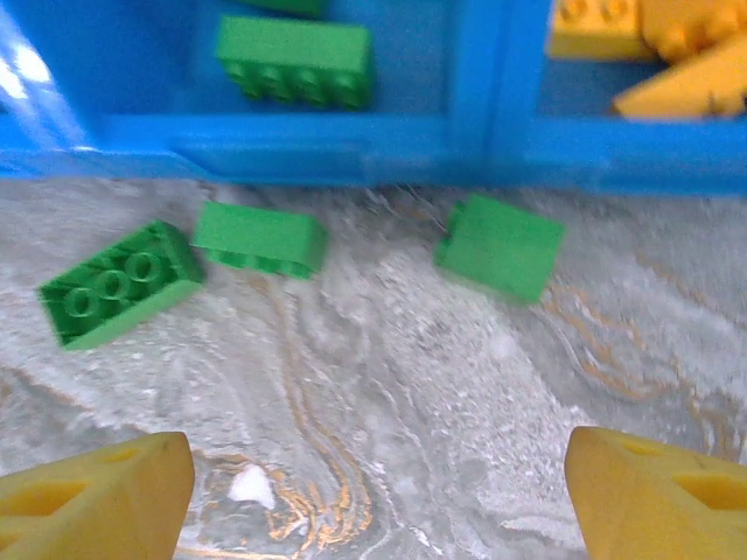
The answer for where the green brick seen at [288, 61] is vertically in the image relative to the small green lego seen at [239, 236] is up.
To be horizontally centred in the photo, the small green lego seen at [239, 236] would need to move right.
